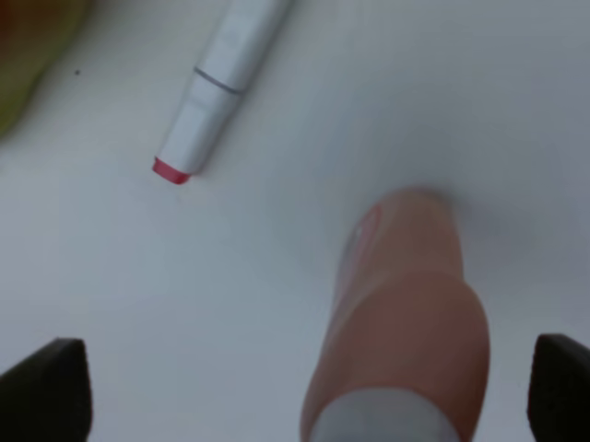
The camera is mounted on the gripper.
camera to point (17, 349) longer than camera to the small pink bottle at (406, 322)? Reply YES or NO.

YES

